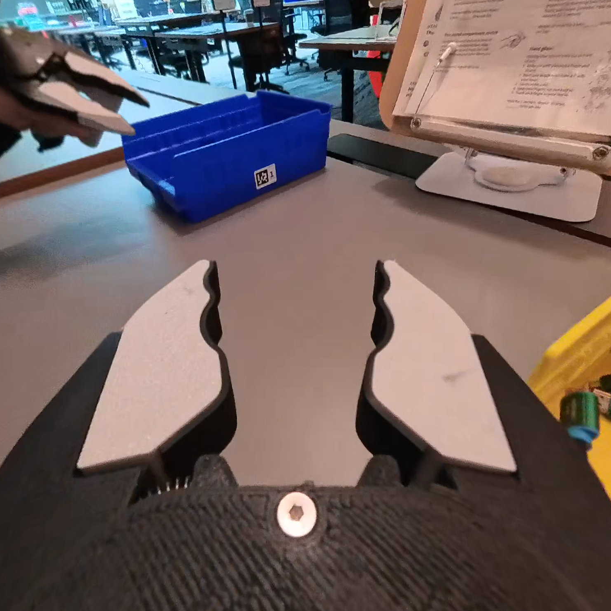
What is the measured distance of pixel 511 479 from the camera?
0.204 feet

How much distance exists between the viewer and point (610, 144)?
0.318 meters

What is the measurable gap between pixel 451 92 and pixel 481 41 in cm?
5.7

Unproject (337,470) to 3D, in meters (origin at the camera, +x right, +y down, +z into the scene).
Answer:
(0.021, 0.109, 0.232)

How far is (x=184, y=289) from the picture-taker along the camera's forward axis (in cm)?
10.5

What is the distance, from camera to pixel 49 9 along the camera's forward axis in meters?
4.528

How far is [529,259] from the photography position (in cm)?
37.0

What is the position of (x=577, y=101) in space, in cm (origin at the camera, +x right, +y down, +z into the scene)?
(26.9, -20.5, 32.3)

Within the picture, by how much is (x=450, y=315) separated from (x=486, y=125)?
38.3 cm

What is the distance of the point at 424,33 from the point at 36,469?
0.540 m

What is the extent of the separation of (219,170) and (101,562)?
46.4 cm

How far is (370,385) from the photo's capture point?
0.252 ft

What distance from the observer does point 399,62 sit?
423 millimetres

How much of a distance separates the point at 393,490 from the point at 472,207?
0.483m

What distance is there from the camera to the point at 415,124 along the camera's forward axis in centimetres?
41.3

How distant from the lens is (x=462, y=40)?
0.374m

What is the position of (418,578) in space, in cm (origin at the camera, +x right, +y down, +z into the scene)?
(1.5, 3.6, 4.7)
